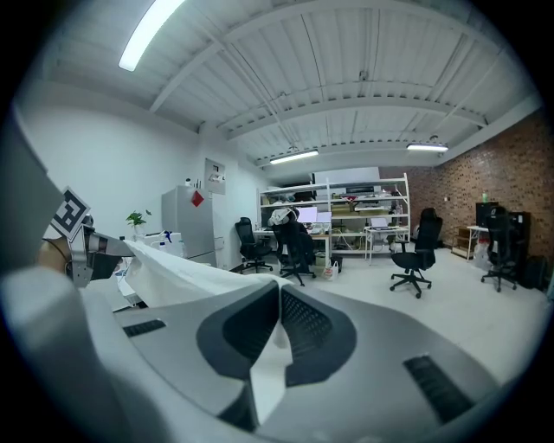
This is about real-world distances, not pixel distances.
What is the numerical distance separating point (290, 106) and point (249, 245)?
246.3cm

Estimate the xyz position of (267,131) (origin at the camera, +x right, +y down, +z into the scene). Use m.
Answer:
(-0.251, -1.839, 2.407)

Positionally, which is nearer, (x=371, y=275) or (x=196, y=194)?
(x=196, y=194)

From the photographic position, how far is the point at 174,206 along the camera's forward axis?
3.917ft

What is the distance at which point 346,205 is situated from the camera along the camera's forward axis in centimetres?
283.0

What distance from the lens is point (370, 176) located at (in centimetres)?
448.8

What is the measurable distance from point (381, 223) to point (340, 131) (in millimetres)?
2137

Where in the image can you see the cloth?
(172,272)

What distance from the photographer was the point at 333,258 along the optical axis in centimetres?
217.4

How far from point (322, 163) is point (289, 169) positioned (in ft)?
3.28

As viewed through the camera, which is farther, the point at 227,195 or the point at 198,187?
the point at 227,195

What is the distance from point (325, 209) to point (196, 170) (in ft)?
10.38

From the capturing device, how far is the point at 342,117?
1876mm

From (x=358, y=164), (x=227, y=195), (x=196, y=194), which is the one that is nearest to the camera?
(x=196, y=194)

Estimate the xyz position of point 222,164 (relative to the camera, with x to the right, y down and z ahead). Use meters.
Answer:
(-1.063, -1.028, 2.204)

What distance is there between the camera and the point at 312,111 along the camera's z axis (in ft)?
5.41

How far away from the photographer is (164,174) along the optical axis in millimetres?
1433

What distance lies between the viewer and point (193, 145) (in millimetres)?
1822
